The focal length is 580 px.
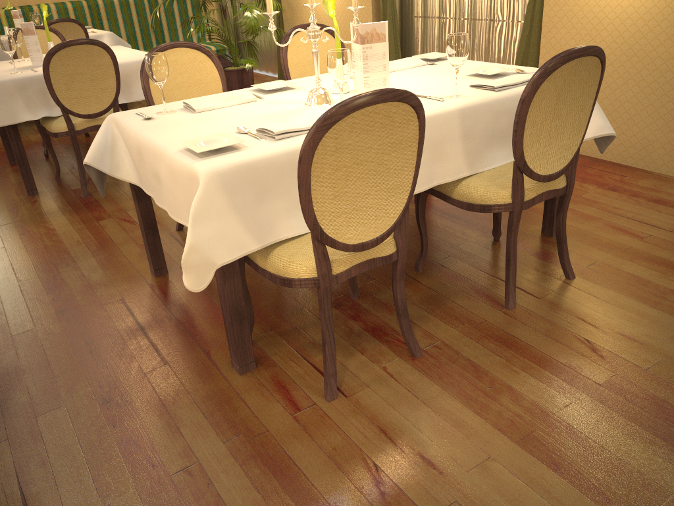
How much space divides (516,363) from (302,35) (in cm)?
218

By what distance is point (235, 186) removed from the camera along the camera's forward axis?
1.71m

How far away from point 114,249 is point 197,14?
6.05m

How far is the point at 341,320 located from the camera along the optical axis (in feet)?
7.49

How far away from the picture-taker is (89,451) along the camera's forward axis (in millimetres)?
1746

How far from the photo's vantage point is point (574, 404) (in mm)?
1779

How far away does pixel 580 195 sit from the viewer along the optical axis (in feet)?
10.6

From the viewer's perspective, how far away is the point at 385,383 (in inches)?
76.0

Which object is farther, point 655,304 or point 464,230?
point 464,230

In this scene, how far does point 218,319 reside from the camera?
2.35m

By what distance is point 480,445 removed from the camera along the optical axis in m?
1.66

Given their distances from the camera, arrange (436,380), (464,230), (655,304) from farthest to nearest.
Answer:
(464,230) > (655,304) > (436,380)

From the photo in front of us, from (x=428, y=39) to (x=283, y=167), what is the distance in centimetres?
365

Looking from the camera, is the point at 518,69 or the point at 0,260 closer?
the point at 518,69

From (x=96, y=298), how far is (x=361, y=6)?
166cm

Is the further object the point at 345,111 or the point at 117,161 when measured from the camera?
the point at 117,161

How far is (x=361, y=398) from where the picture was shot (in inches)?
73.7

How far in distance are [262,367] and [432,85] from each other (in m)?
1.37

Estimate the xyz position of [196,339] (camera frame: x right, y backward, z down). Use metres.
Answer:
(-0.54, -2.24, 0.33)

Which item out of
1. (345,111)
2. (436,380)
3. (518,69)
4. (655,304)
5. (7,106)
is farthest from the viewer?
(7,106)

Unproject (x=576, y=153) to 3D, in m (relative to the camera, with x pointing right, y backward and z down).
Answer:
(0.90, -2.19, -0.37)

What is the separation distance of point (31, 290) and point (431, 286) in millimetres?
1823

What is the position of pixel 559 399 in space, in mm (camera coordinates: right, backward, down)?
(686, -1803, 452)
